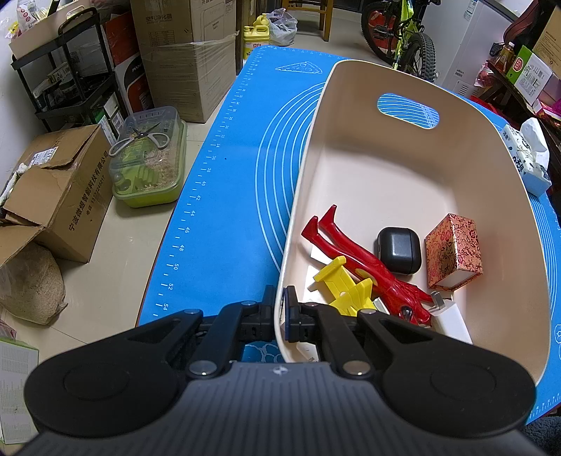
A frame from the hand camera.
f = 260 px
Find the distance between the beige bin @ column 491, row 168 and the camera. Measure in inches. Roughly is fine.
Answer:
About 8 in.
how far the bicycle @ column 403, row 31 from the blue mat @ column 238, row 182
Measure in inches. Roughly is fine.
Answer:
It comes to 45 in.
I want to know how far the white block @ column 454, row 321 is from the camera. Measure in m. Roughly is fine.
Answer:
0.19 m from the camera.
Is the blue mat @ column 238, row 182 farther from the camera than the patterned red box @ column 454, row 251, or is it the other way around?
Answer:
It's the blue mat.
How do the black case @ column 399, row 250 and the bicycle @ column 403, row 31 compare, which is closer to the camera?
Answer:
Looks like the black case.
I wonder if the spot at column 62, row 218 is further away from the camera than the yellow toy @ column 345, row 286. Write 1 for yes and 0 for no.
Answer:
1
